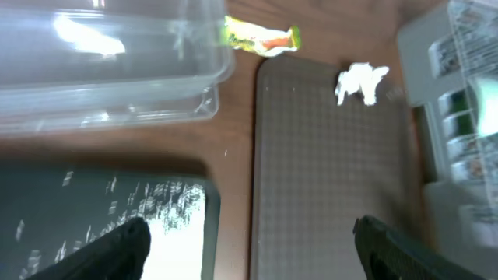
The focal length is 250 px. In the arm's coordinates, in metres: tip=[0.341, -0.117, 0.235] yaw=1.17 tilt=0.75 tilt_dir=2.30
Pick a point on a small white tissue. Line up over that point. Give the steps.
Small white tissue: at (360, 78)
Where the gripper would land: (178, 204)
Offset right in the image ≈ 0.266 m
Offset up in the image ≈ 0.197 m
Image right, in the arm's axes = (cos(yaw), sin(yaw)) = (cos(1.17), sin(1.17)) = (0.390, 0.921)
Image up, in the arm's axes = (-sin(yaw), cos(yaw)) = (-0.921, 0.390)
Move = offset right × image right + offset up × image up = 0.266 × (0.390, 0.921) + 0.197 × (-0.921, 0.390) = (-0.078, 0.322) m
New position = tip + move = (0.341, -0.117) + (-0.078, 0.322) = (0.263, 0.205) m
Length of the move = √((-0.078)² + 0.322²) = 0.331 m
Already lined up (within 0.02 m)? 0.331 ≥ 0.02, so no
